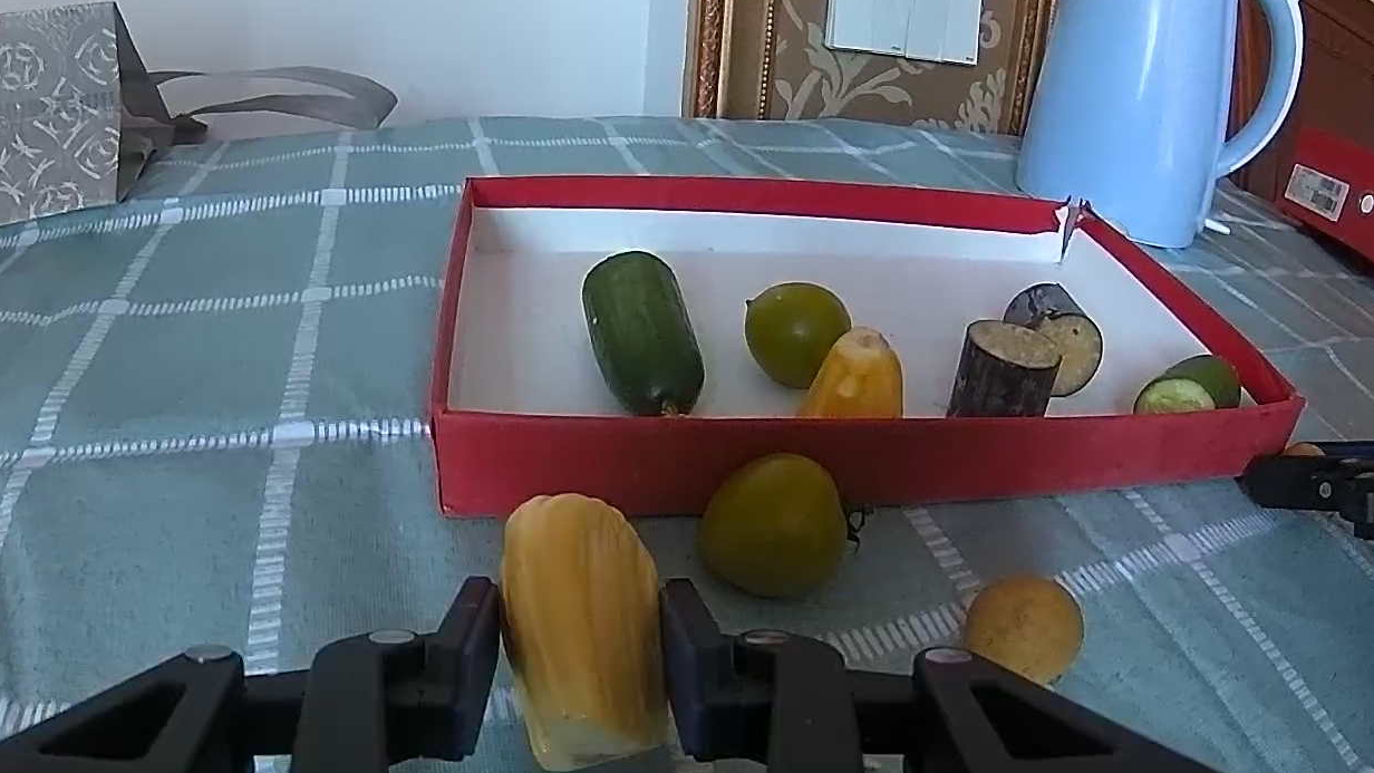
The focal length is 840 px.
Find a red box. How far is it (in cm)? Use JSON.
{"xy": [867, 454], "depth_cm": 21.5}
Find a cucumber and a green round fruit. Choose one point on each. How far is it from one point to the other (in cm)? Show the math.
Cucumber: at (644, 331), depth ≈ 25.2 cm
Green round fruit: at (774, 527), depth ≈ 18.9 cm
Gap across the image ≈ 5.6 cm
Depth gap = 25.2 − 18.9 = 6.3 cm
Total distance = √(gap across the image² + depth gap²) = √(5.6² + 6.3²) = 8.4 cm
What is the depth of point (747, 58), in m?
0.67
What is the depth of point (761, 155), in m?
0.54
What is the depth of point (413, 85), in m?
0.70
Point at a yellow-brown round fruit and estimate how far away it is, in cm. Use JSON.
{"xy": [1025, 627], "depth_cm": 16.5}
